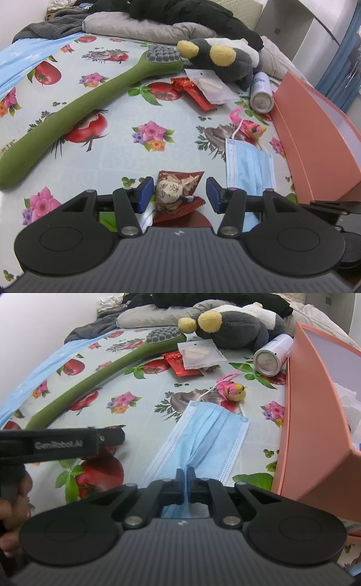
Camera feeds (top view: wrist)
Prompt: What's the depth of the white spray can at (262, 94) in this frame? Tell me briefly.
Response: 35.3 centimetres from the camera.

Prompt: What depth does the camera see the long green massage stick at (86, 106) at? Answer in a sentence.
Response: It's roughly 20.6 centimetres from the lens.

Prompt: How far back is the spot at pixel (227, 129) relative to the spot at pixel (88, 142), as seen by the camera? Answer in a sentence.
Response: The gap is 10.0 centimetres.

